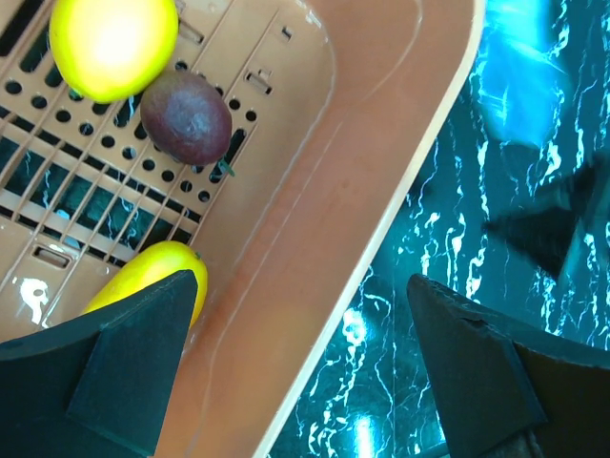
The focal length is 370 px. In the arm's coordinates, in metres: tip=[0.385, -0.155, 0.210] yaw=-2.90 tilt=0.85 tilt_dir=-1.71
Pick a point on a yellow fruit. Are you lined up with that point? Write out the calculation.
Yellow fruit: at (111, 45)
Spot straight below the gripper: (220, 237)
Offset right in the picture ~ -0.074 m
Offset up in the picture ~ 0.120 m
Picture right, in the arm's axes = (cos(yaw), sin(yaw)) = (cos(-2.90), sin(-2.90)) = (-0.971, -0.239)
Picture up, in the arm's axes = (-sin(yaw), cos(yaw)) = (0.239, -0.971)
Move = offset right * picture right + offset up * picture up = -0.074 * (-0.971, -0.239) + 0.120 * (0.239, -0.971) = (0.101, -0.099) m
Target = tip + move = (0.385, -0.155) + (0.101, -0.099) = (0.486, -0.254) m
Distance to move = sqrt(0.101**2 + (-0.099)**2) = 0.141 m
Lined up (within 0.02 m)? 0.141 >= 0.02, so no
